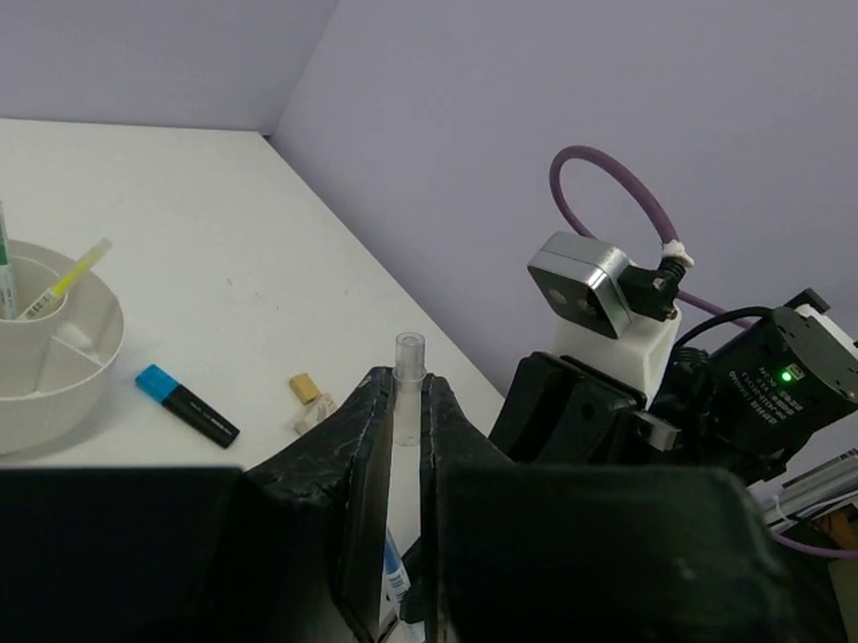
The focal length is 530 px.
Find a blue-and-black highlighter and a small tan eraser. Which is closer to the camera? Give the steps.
Blue-and-black highlighter: at (188, 406), depth ≈ 48.5 cm
Small tan eraser: at (310, 389), depth ≈ 59.3 cm
Depths: 48.5 < 59.3
Answer: blue-and-black highlighter
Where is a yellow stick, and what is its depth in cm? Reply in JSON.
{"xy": [70, 279], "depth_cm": 36.6}
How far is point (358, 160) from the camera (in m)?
0.89
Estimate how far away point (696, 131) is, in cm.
64.7
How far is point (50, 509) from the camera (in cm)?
3.2
